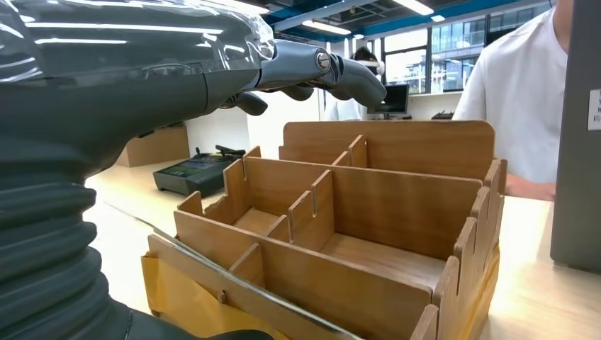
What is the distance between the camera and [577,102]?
0.192m

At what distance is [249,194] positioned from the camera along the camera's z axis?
0.261 metres

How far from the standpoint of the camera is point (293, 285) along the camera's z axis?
14.7 cm

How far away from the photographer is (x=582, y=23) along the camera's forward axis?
0.586ft

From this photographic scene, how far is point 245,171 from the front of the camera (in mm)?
257

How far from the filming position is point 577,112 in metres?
0.195

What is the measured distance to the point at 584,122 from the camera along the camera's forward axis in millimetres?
194

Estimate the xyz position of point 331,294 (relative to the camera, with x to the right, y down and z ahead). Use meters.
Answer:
(0.013, 0.055, 0.133)

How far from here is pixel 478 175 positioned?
18.4cm

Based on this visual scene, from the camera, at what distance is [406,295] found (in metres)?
0.110
